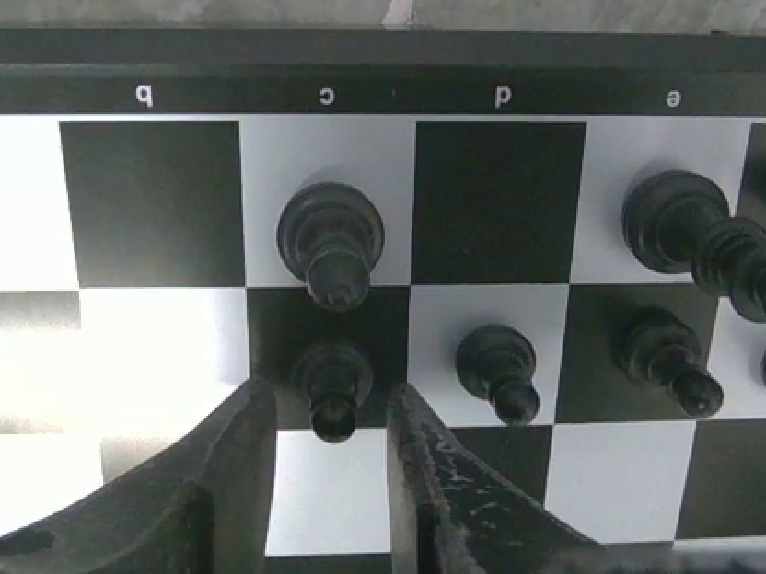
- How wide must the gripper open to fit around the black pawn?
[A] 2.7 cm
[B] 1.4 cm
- B
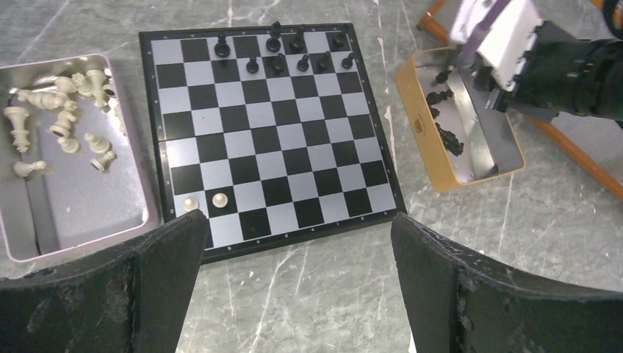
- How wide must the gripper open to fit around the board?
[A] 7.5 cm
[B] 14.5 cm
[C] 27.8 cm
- C
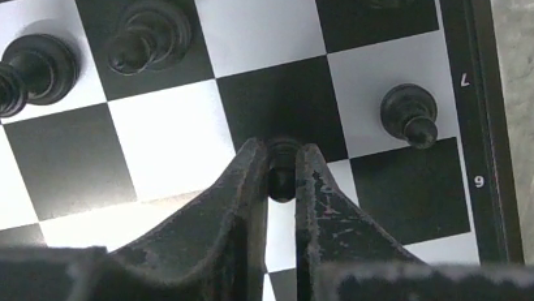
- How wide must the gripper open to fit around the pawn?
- 1.5 cm
